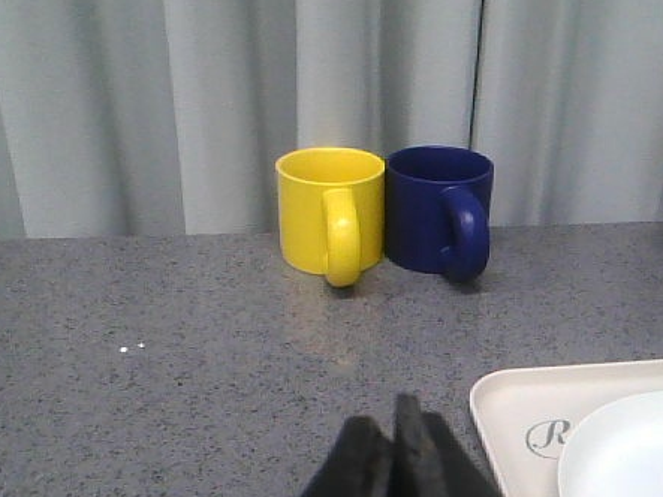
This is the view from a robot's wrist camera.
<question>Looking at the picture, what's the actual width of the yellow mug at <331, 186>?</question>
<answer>about 83mm</answer>
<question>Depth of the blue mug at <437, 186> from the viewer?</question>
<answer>about 566mm</answer>
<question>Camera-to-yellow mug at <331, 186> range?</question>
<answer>about 560mm</answer>
